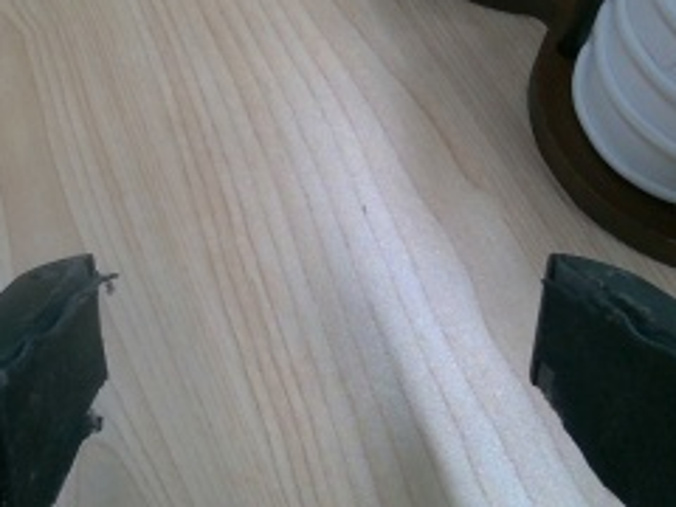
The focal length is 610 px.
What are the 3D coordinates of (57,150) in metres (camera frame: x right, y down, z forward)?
(-0.093, -0.034, 0.194)

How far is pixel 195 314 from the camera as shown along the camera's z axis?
0.561ft

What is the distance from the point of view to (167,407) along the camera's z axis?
0.16 metres

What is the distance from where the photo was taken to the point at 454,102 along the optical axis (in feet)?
0.65

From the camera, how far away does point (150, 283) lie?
6.88 inches

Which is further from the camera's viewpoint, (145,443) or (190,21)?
(190,21)

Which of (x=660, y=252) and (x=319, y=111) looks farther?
(x=319, y=111)

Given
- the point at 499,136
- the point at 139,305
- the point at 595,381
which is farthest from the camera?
the point at 499,136

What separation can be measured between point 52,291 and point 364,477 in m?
0.10

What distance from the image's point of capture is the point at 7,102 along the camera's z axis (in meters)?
0.20

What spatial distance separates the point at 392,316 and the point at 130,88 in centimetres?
11.8

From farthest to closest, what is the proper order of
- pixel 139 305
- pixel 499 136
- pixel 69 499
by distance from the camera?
pixel 499 136
pixel 139 305
pixel 69 499

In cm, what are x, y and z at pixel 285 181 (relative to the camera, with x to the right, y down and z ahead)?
(-1.6, -2.2, 18.8)

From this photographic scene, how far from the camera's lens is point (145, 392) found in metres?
0.16

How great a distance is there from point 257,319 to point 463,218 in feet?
0.22

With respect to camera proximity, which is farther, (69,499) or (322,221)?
(322,221)

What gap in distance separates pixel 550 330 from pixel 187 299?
4.23 inches

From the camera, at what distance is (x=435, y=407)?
161mm

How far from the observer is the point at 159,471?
0.504 feet

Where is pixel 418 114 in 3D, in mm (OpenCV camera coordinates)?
(25, -44, 198)

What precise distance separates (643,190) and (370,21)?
4.07 inches

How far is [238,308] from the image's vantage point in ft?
0.56

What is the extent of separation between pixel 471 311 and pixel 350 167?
56 millimetres
